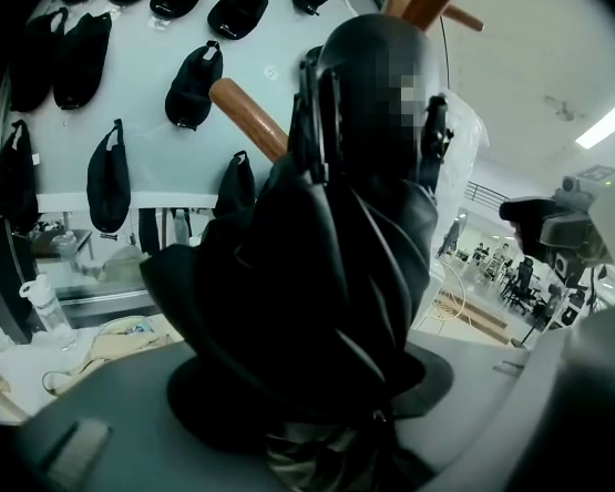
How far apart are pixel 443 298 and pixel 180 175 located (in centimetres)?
302.3

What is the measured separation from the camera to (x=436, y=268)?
1.226ft

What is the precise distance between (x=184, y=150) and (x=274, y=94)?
380 mm

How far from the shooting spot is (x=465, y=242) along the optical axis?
342.8 centimetres

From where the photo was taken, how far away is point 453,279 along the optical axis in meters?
2.10

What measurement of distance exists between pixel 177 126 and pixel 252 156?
0.27 meters

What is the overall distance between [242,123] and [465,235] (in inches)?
213.25

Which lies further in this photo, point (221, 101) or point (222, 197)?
point (222, 197)

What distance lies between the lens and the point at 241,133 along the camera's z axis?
0.49 meters

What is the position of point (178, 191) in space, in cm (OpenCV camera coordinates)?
(-40.9, -17.0, 44.6)

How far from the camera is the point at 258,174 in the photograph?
622mm

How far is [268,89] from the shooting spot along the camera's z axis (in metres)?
0.47

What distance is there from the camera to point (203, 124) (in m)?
0.40

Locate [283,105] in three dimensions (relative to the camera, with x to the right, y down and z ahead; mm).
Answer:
(-102, -549, 536)

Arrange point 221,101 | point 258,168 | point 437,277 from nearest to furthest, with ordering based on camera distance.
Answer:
point 221,101 → point 437,277 → point 258,168

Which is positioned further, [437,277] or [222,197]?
[222,197]

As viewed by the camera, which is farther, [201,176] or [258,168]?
[258,168]

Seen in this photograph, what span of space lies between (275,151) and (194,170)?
52.2 cm

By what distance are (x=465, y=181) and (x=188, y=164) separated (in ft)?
2.63

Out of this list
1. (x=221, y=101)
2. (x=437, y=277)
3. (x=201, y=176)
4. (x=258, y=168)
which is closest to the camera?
(x=221, y=101)

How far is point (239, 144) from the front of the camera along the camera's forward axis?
51.3cm

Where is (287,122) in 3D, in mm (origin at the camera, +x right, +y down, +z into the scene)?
(-87, -505, 588)

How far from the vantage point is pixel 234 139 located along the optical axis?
491 millimetres
